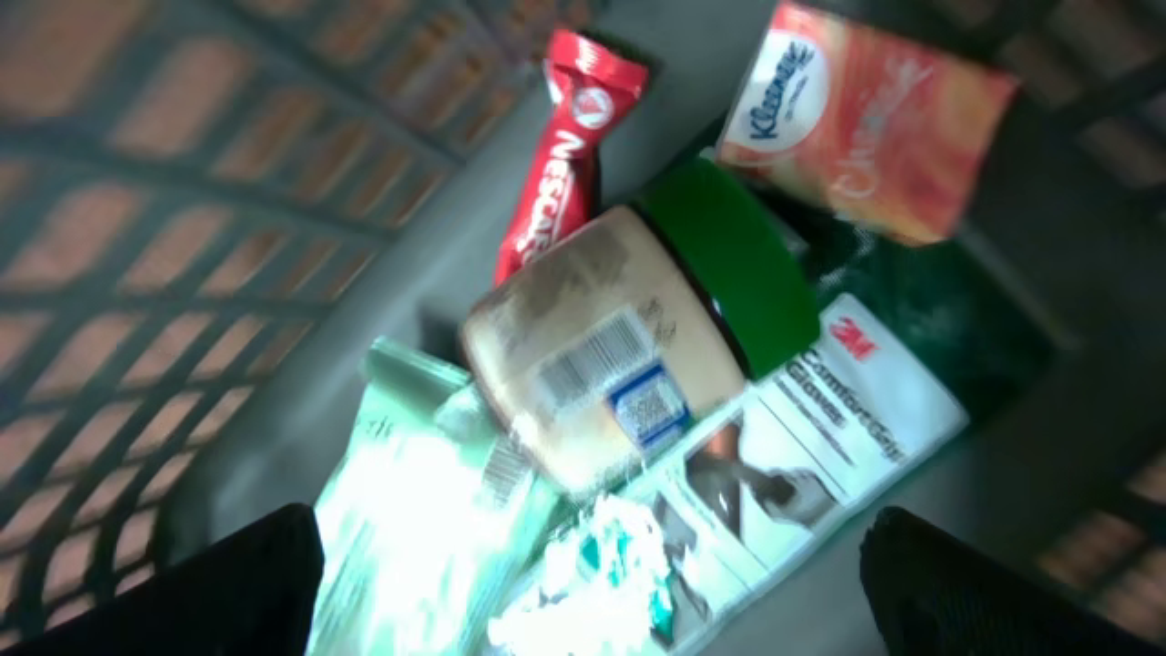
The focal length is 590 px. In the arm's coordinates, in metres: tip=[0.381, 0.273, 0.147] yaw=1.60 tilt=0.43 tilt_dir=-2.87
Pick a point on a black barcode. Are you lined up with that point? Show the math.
Black barcode: pixel (596, 363)
Going straight down, the gripper lands at: (608, 452)
Gap right in the image ≈ -0.002 m
Gap up in the image ≈ 0.022 m
Image right, in the arm's axes = (cos(yaw), sin(yaw)) = (cos(1.60), sin(1.60)) = (-0.029, 1.000)
Image up, in the arm's axes = (-sin(yaw), cos(yaw)) = (-1.000, -0.029)
Move = gap right × image right + gap up × image up = -0.002 × (-0.029, 1.000) + 0.022 × (-1.000, -0.029) = (-0.022, -0.003) m
Goal = tip + move = (0.381, 0.273) + (-0.022, -0.003) = (0.359, 0.270) m
Length of the move = √((-0.022)² + (-0.003)²) = 0.022 m
Lined up (within 0.02 m)? 0.022 ≥ 0.02, so no
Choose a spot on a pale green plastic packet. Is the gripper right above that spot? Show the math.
Pale green plastic packet: pixel (434, 503)
Going straight down, the gripper lands at: (608, 452)
Gap right in the image ≈ -0.060 m
Gap up in the image ≈ -0.029 m
Image right, in the arm's axes = (cos(yaw), sin(yaw)) = (cos(1.60), sin(1.60)) = (-0.029, 1.000)
Image up, in the arm's axes = (-sin(yaw), cos(yaw)) = (-1.000, -0.029)
Move = gap right × image right + gap up × image up = -0.060 × (-0.029, 1.000) + (-0.029) × (-1.000, -0.029) = (0.031, -0.059) m
Goal = tip + move = (0.381, 0.273) + (0.031, -0.059) = (0.412, 0.214) m
Length of the move = √(0.031² + (-0.059)²) = 0.067 m
Lined up (within 0.02 m)? 0.067 ≥ 0.02, so no
